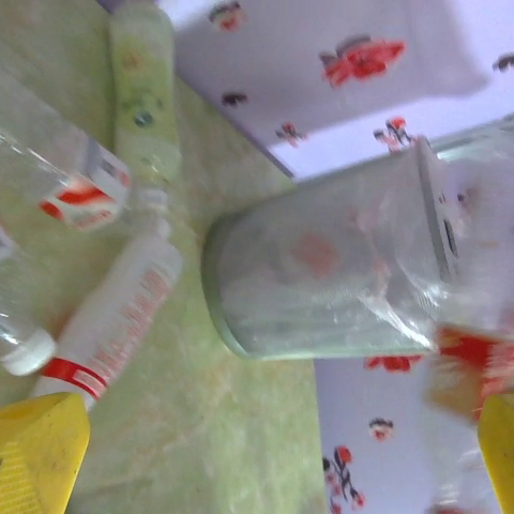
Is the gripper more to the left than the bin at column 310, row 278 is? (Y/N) Y.
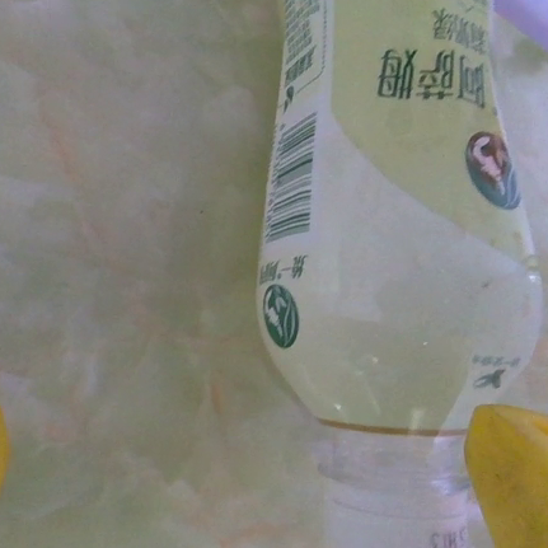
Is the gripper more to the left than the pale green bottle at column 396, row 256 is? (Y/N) Y.
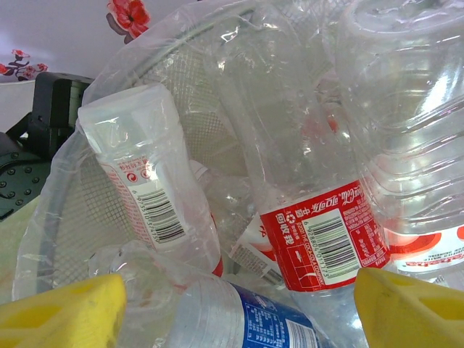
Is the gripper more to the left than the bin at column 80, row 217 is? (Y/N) N.
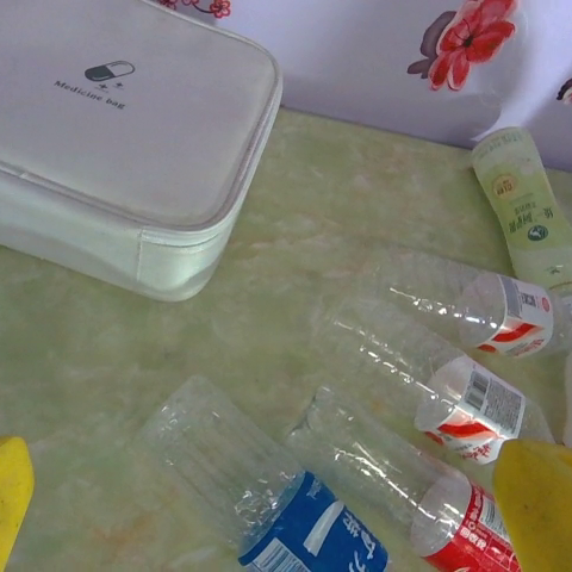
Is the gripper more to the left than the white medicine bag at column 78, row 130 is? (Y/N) N.
